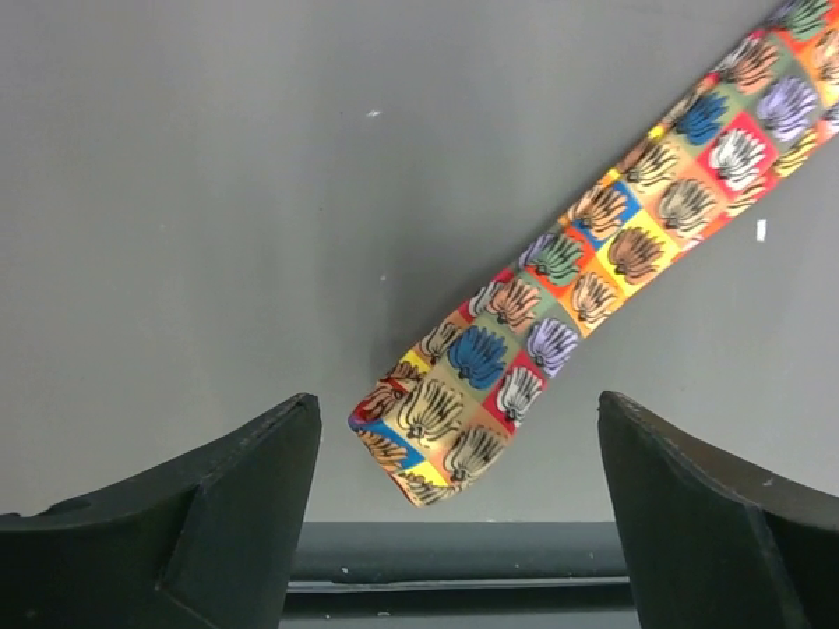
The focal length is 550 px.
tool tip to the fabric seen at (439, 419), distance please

0.6 centimetres.

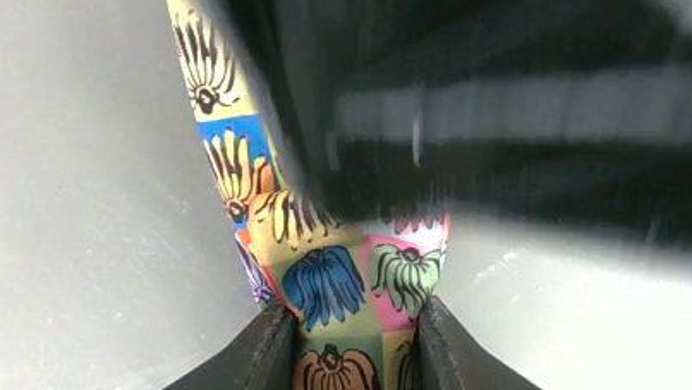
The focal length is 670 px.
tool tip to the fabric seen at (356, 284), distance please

2.7 centimetres.

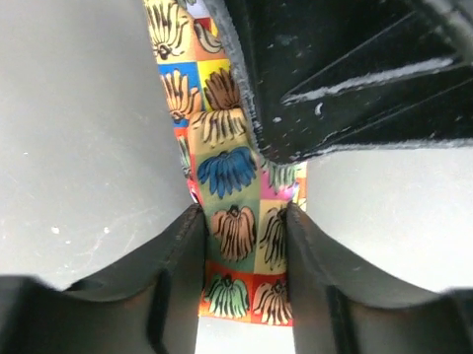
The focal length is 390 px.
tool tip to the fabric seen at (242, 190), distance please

2.4 centimetres.

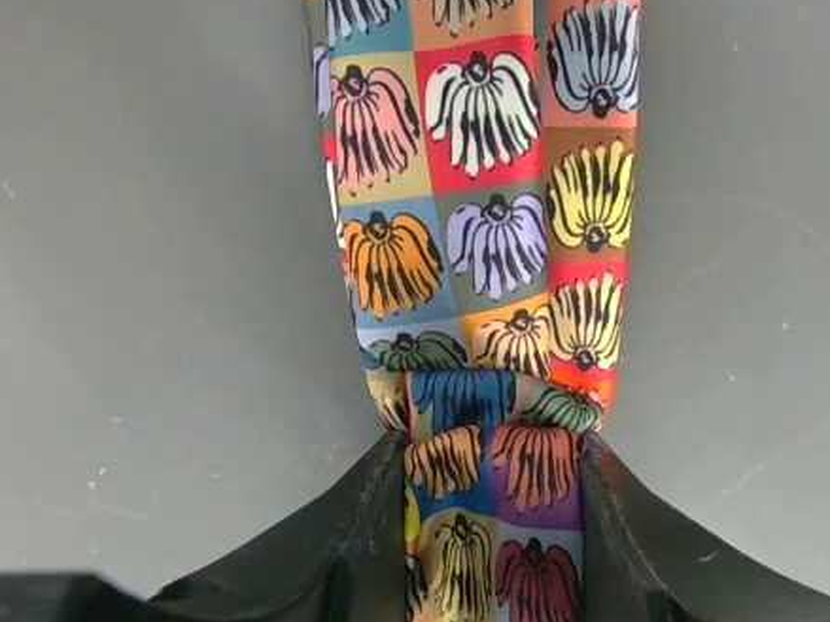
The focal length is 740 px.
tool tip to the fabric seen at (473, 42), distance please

7.6 centimetres.

